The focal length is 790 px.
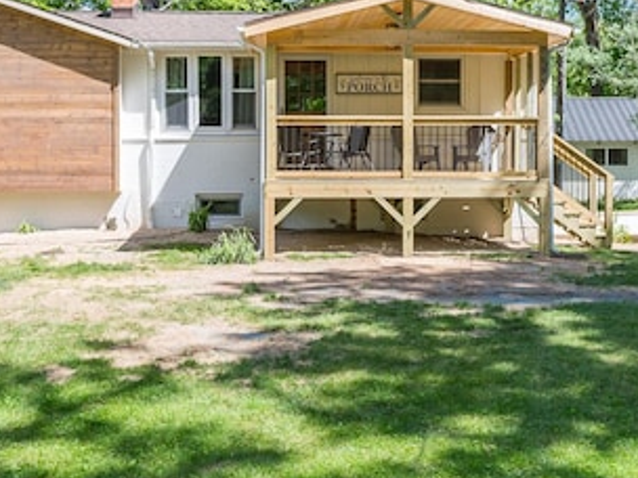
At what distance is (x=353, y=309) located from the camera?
27.2ft

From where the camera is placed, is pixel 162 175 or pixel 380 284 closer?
pixel 380 284

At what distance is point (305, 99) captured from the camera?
15.1 m

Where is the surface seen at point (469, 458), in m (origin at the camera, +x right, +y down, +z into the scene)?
(0.85, 1.22, 4.55)

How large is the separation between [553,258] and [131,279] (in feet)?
19.8

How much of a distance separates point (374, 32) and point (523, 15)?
2.21 m

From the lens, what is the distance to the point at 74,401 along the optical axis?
5.59 metres

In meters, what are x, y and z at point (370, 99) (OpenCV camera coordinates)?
(0.98, -2.64, 14.74)

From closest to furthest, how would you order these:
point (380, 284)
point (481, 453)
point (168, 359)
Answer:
1. point (481, 453)
2. point (168, 359)
3. point (380, 284)

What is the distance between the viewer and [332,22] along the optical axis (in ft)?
39.2

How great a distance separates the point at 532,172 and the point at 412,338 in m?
6.21

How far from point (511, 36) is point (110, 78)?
7.36 meters

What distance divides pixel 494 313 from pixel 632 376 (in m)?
2.18

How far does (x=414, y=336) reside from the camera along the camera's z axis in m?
7.11

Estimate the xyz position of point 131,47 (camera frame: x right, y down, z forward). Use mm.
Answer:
(-3433, -3529, 14415)

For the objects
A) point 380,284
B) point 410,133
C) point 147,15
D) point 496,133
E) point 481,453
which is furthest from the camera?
point 147,15

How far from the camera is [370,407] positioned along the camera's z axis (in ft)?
17.7

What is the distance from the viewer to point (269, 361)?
6.44 metres

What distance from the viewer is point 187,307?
27.8ft

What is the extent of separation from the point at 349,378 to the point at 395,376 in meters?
0.35

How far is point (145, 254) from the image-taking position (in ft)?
41.0

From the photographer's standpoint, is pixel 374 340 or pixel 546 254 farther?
pixel 546 254

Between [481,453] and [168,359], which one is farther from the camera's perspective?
[168,359]
